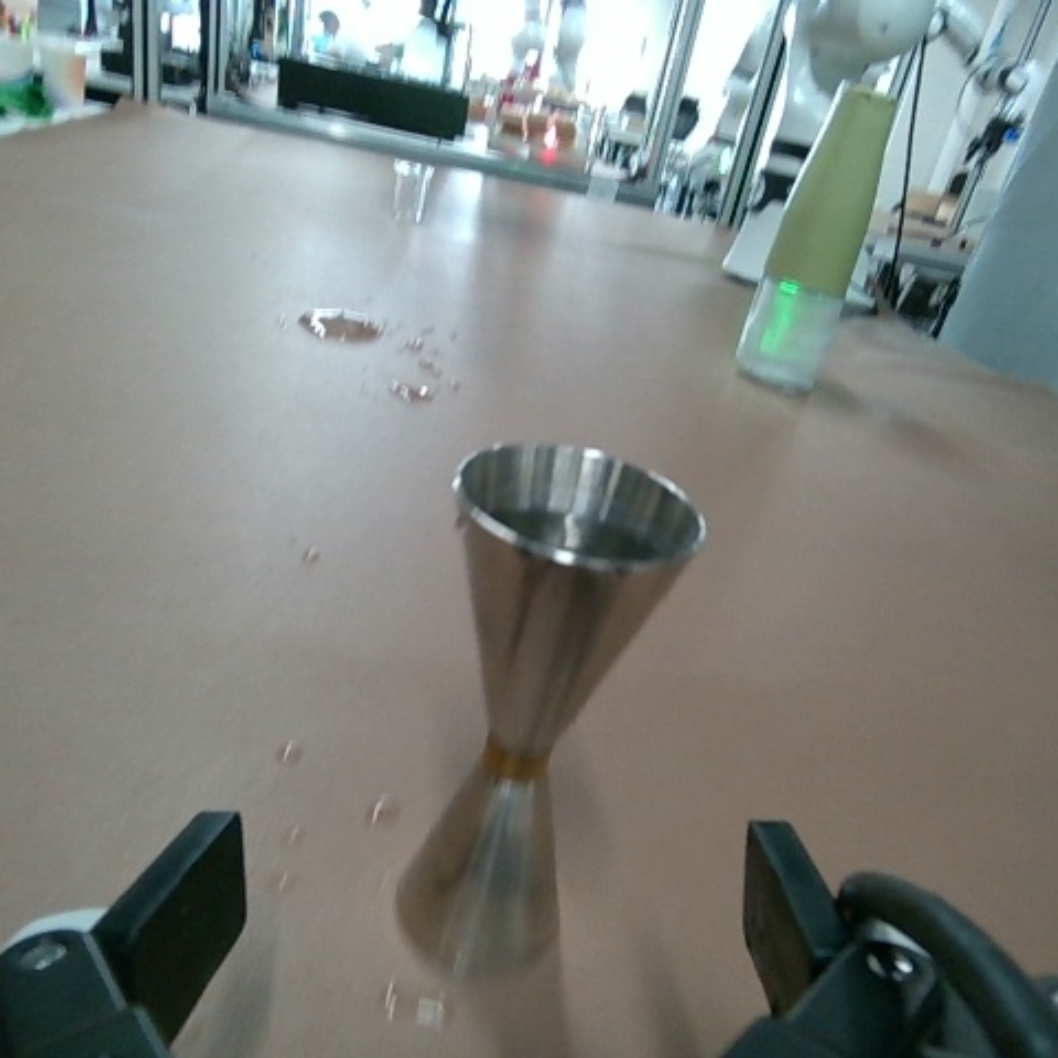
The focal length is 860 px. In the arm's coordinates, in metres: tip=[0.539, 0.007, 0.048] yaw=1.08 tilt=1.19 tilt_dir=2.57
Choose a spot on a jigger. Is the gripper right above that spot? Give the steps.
Jigger: pixel (547, 662)
Going straight down, the gripper lands at: (458, 1027)
Error right in the image ≈ 0.004 m
Error up in the image ≈ 0.017 m
Image right, in the arm's axes = (cos(yaw), sin(yaw)) = (cos(1.08), sin(1.08)) = (0.471, 0.882)
Image up, in the arm's axes = (-sin(yaw), cos(yaw)) = (-0.882, 0.471)
Move = error right × image right + error up × image up = 0.004 × (0.471, 0.882) + 0.017 × (-0.882, 0.471) = (-0.013, 0.012) m
Target = tip + move = (0.539, 0.007) + (-0.013, 0.012) = (0.526, 0.019) m
Length of the move = √((-0.013)² + 0.012²) = 0.018 m
Lined up (within 0.02 m)? 0.018 < 0.02, so yes
